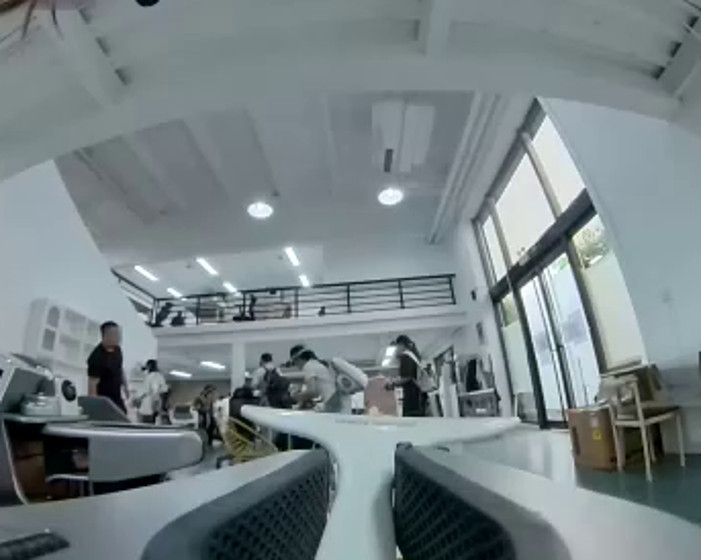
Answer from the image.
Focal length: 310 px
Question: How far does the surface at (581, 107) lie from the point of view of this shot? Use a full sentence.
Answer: The camera sees the surface at (581, 107) at a depth of 2.44 m.

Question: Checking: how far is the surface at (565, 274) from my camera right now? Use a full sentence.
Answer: The image puts the surface at (565, 274) at a depth of 3.55 m.

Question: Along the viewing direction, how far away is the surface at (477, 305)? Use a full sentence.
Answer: Relative to the camera, the surface at (477, 305) sits at a depth of 5.91 m.

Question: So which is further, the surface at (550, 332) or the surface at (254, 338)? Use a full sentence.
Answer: Of the surface at (550, 332) and the surface at (254, 338), the camera is farther from the surface at (254, 338).

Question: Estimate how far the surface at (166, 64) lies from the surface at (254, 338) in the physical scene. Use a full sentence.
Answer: The Euclidean distance from the surface at (254, 338) to the surface at (166, 64) measures 5.88 m.

